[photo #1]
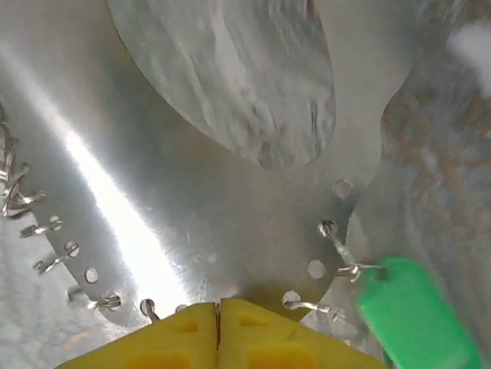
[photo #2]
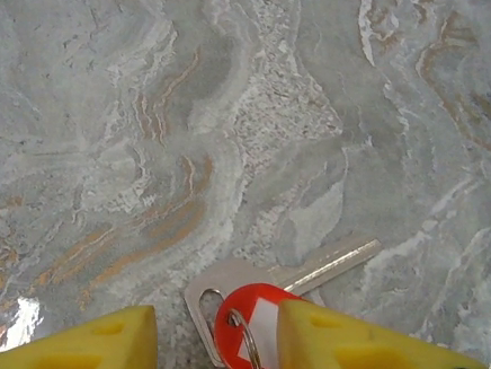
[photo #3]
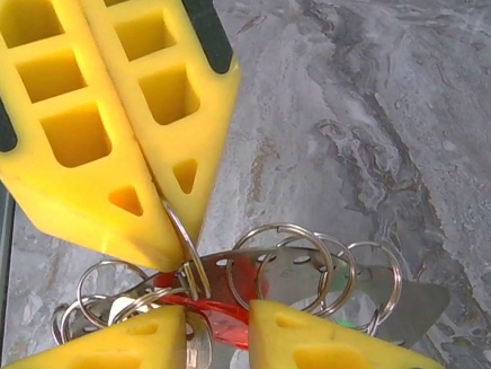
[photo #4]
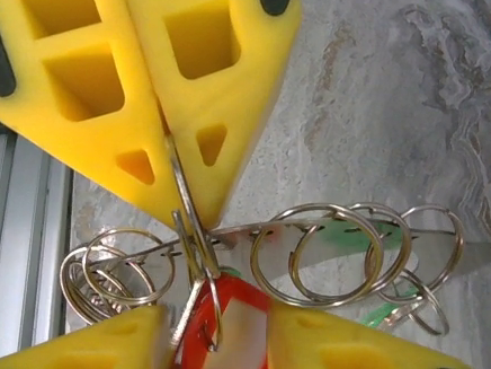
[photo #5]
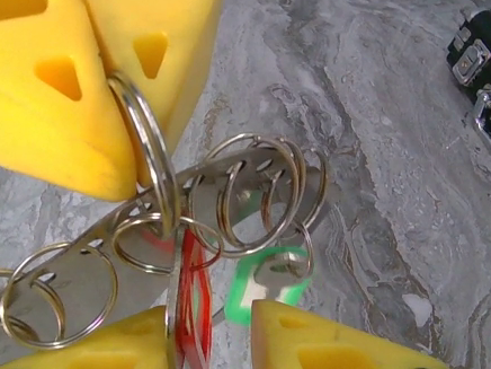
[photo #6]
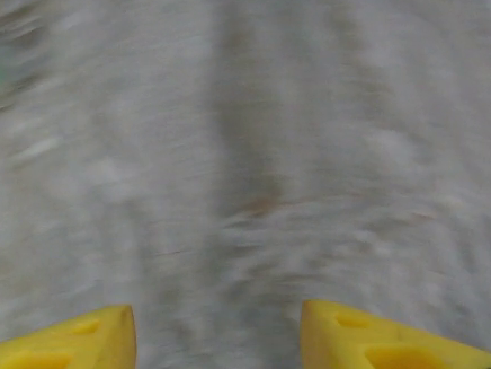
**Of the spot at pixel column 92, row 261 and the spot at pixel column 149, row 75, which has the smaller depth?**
the spot at pixel column 92, row 261

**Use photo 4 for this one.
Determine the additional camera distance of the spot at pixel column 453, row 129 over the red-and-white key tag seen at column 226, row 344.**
8.3 in

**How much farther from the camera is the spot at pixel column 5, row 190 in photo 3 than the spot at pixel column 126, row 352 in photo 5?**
11.1 in

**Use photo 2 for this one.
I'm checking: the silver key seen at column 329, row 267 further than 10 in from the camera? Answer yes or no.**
no

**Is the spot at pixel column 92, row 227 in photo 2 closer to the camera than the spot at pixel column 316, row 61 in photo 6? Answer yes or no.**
yes

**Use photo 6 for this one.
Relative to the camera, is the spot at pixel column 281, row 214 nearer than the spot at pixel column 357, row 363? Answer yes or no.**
no

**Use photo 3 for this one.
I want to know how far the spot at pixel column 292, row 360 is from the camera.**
2.7 in

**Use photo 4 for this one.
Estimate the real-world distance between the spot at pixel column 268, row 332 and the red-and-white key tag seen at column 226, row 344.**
0.4 in

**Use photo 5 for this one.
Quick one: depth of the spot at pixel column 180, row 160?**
13.3 in

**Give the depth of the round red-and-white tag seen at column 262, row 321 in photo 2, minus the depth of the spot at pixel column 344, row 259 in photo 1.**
-1.1 in

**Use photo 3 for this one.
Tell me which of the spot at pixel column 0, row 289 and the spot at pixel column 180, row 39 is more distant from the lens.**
the spot at pixel column 0, row 289

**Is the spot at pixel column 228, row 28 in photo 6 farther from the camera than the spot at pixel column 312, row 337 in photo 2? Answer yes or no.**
yes

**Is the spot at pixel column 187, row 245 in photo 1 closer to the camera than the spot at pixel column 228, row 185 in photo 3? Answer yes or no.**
yes

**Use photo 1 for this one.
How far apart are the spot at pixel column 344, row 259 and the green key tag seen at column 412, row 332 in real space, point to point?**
1.0 in

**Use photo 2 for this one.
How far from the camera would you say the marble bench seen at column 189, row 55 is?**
5.7 in

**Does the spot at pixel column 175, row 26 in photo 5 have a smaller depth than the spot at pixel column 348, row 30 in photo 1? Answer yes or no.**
yes

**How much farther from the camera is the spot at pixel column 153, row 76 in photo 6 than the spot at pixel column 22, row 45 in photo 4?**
6.8 in

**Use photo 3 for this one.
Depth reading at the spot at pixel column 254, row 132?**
15.6 in

